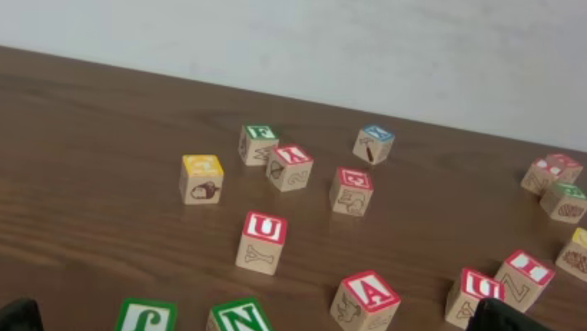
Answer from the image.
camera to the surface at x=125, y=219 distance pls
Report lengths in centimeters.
The surface at x=125, y=219 sits about 34.9 cm away.
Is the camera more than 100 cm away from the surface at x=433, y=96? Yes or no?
no
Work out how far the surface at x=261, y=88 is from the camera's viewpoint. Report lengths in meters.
0.615 m, roughly.
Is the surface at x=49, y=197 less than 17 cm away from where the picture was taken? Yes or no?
no
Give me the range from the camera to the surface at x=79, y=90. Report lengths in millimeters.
Somewhere near 505 mm.
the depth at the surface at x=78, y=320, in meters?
The camera is 0.267 m from the surface at x=78, y=320.
